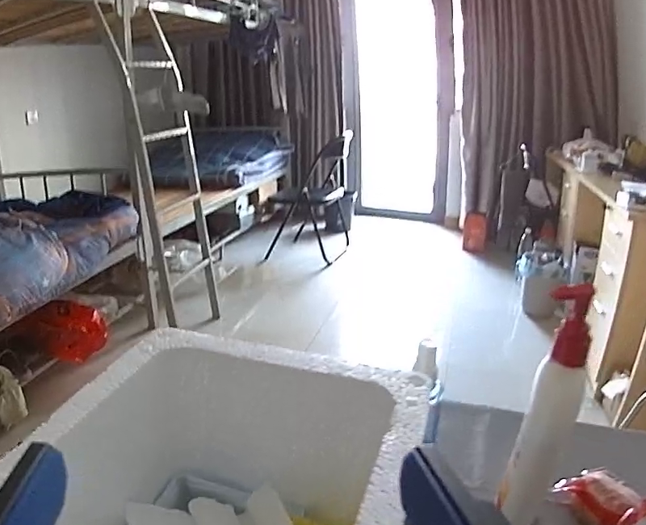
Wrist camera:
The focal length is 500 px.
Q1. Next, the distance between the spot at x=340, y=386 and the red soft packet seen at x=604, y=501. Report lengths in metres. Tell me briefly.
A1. Best guess: 0.28 m.

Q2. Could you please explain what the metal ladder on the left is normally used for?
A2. It is normally used for climbing up to the top bunk.

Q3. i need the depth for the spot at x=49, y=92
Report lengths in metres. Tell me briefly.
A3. It's roughly 2.52 m from the lens.

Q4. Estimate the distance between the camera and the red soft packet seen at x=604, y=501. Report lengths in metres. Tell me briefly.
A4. It's roughly 0.33 m from the lens.

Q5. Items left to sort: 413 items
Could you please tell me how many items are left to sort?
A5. 413 items are left.

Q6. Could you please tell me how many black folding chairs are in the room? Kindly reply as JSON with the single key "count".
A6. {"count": 1}

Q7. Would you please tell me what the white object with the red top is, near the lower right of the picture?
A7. It is a pump bottle.

